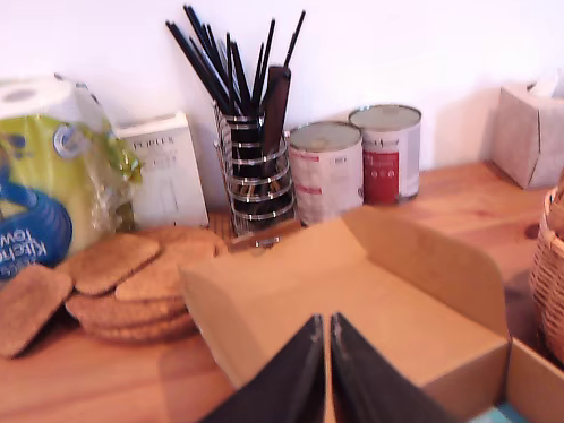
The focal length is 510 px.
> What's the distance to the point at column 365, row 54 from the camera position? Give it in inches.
27.7
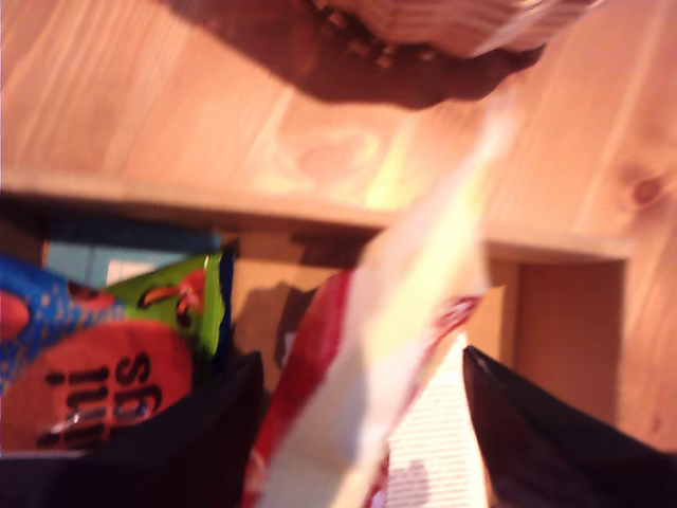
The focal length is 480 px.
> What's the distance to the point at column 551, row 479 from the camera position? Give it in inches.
3.4
